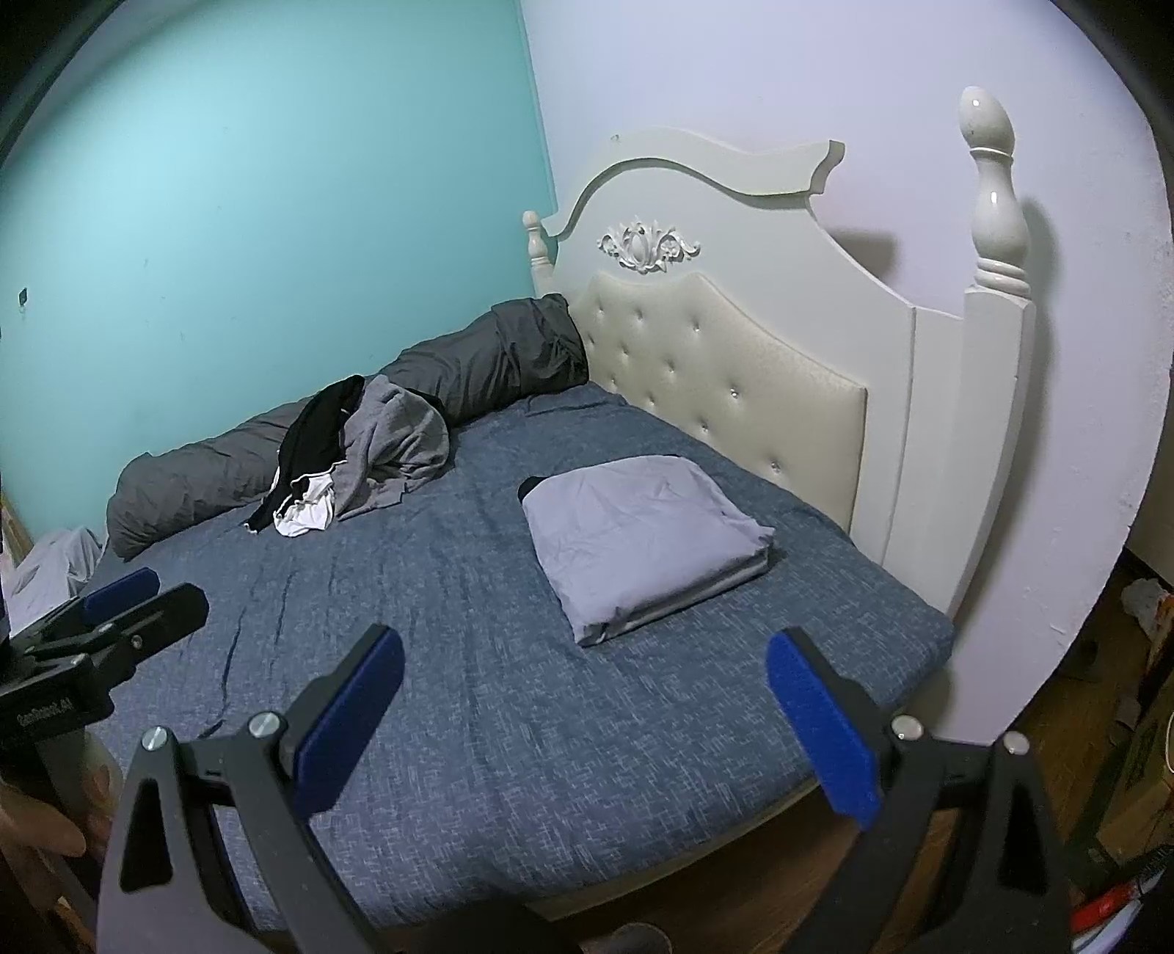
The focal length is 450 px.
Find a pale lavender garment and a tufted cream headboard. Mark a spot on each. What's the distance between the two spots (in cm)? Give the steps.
Pale lavender garment: pixel (633, 538), depth: about 58.4 cm
Tufted cream headboard: pixel (715, 306), depth: about 66.4 cm
Difference in the image plane: about 39.7 cm
Depth difference = 66.4 - 58.4 = 8.0 cm
Total distance = sqrt(difference in the image plane^2 + depth difference^2) = sqrt(39.7^2 + 8.0^2) = 40.5 cm
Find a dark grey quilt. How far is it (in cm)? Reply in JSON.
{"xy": [527, 763], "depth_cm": 38.7}
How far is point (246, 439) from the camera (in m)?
1.071
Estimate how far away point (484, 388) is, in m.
1.212
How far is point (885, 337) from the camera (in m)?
0.409
